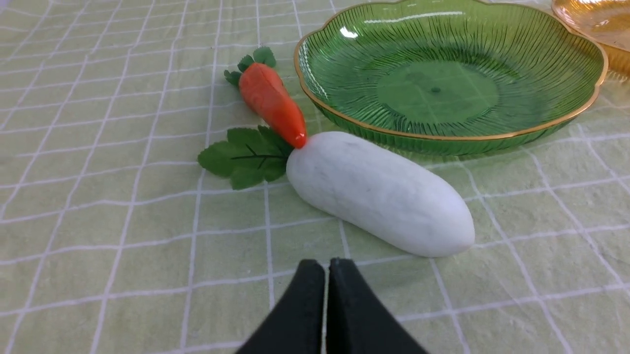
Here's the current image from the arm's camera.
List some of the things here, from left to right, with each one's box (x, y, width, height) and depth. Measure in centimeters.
1. red carrot: [224, 47, 84, 101], 34.6 cm
2. white radish: [286, 131, 189, 127], 25.3 cm
3. green plate: [294, 0, 314, 155], 41.9 cm

